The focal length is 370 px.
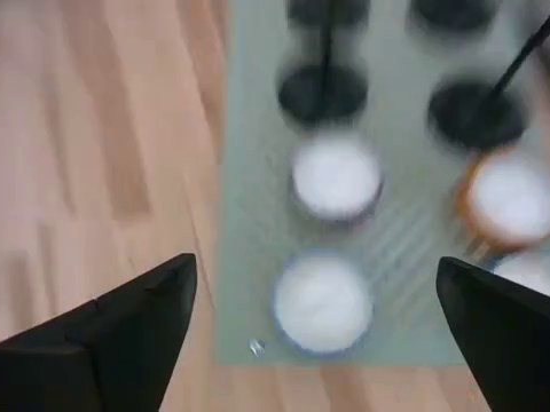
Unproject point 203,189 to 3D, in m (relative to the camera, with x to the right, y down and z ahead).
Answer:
(-0.078, -0.018, 0.408)

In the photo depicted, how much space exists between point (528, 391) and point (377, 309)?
15.4cm

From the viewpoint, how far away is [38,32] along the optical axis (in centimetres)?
46.8

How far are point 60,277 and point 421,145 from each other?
38.2 centimetres

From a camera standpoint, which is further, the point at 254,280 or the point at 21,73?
the point at 21,73

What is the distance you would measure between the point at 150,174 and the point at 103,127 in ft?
0.275

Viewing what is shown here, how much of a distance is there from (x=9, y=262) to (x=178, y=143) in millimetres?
225

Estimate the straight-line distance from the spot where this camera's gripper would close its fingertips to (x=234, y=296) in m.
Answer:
0.133

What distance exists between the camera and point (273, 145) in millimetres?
249

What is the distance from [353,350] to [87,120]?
391 millimetres

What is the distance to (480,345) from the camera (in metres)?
0.085

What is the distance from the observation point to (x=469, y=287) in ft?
0.291

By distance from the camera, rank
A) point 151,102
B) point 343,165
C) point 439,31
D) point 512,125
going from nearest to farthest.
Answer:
1. point 343,165
2. point 512,125
3. point 439,31
4. point 151,102

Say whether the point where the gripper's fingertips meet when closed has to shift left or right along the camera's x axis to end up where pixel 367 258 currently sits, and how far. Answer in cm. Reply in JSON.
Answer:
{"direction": "right", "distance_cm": 4.4}

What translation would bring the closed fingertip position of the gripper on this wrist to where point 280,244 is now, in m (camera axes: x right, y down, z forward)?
(-0.010, 0.005, 0.127)

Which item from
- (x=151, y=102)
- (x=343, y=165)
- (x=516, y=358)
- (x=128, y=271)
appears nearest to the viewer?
(x=516, y=358)

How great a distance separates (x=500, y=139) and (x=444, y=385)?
24.4cm

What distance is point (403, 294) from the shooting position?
0.223 m

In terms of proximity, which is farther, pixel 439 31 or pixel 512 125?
pixel 439 31

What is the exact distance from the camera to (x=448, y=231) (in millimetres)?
228

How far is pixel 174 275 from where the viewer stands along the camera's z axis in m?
0.090

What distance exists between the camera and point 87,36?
18.15 inches

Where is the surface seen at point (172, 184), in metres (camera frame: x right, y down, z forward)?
(-0.113, -0.023, 0.412)

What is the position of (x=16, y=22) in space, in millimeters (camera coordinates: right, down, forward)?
(-327, -233, 474)

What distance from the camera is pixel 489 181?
205mm

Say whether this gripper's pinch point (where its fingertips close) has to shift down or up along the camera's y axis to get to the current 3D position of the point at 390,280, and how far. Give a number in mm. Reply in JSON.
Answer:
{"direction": "down", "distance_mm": 27}
